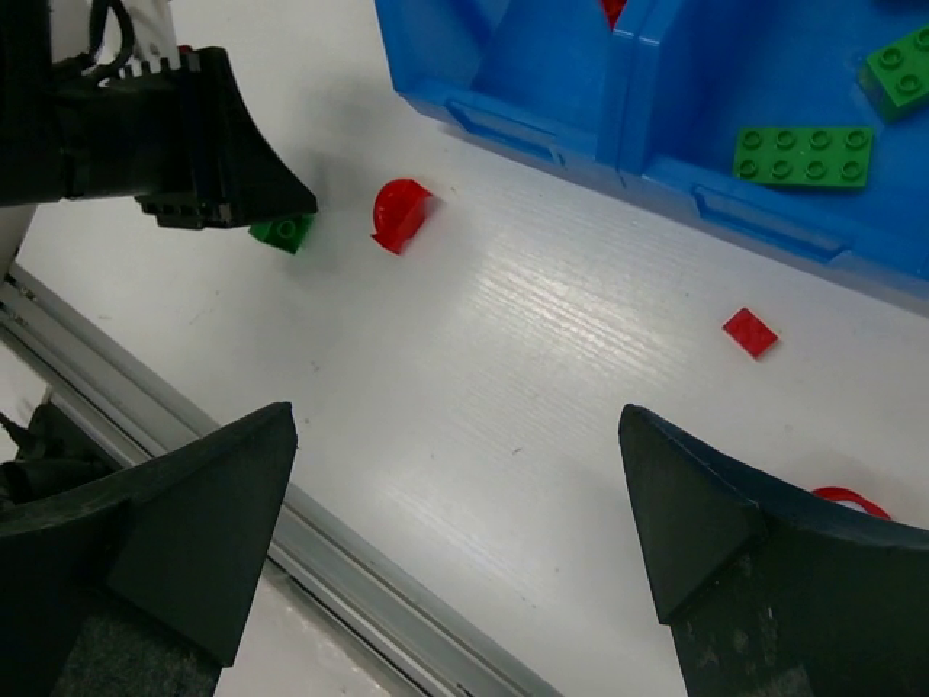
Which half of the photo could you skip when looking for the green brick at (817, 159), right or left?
Left
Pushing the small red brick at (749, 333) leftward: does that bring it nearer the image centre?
Yes
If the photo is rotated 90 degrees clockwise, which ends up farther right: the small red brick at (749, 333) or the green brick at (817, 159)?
The green brick
